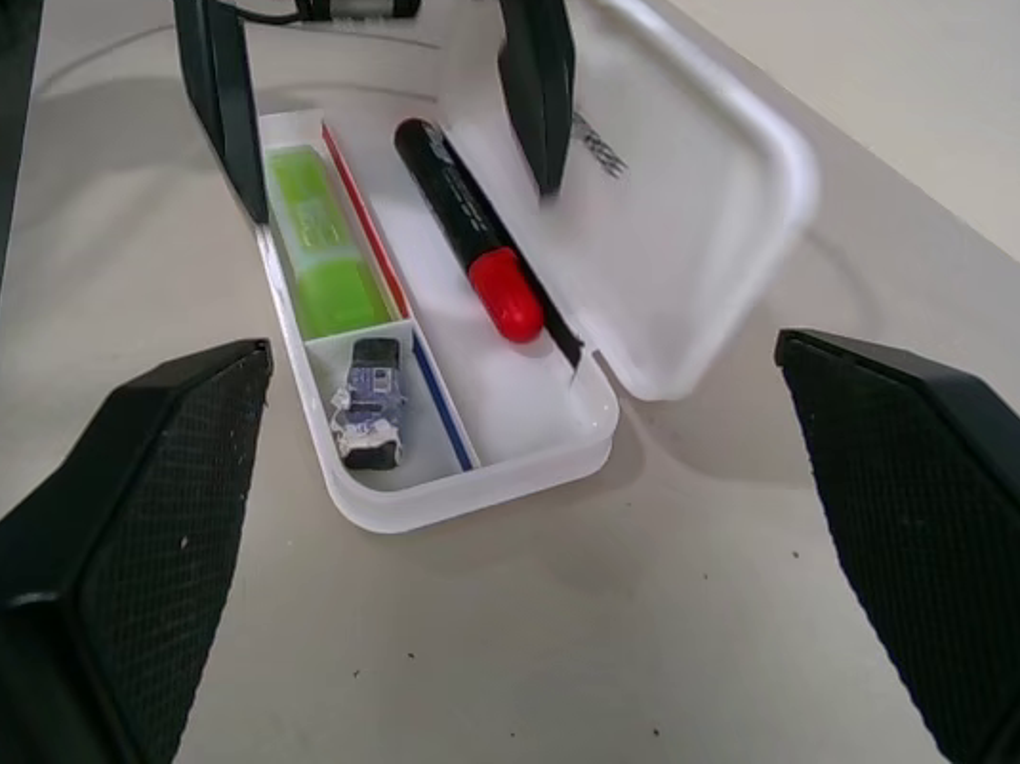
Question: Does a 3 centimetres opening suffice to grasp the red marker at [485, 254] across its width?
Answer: Yes

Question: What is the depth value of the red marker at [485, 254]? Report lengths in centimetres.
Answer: 21

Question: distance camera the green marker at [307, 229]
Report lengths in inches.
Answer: 8

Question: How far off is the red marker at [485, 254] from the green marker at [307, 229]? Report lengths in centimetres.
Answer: 5

